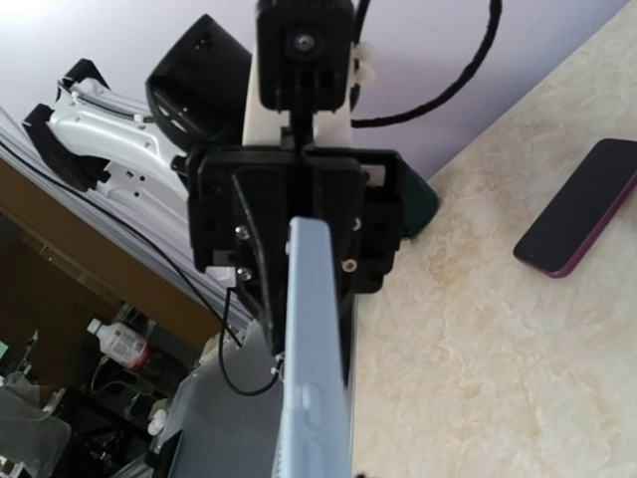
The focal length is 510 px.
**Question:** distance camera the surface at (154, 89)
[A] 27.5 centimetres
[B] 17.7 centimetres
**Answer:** [A] 27.5 centimetres

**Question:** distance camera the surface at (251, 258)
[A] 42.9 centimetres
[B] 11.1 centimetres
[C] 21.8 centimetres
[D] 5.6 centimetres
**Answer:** [C] 21.8 centimetres

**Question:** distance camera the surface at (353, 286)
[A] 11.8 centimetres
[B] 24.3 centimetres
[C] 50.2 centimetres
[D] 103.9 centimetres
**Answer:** [B] 24.3 centimetres

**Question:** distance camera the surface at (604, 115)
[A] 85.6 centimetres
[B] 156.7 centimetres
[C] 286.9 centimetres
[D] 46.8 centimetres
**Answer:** [D] 46.8 centimetres

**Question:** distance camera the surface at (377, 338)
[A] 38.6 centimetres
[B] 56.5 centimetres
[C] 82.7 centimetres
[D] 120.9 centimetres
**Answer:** [B] 56.5 centimetres

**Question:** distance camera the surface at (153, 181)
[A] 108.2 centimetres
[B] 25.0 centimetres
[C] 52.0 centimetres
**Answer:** [C] 52.0 centimetres

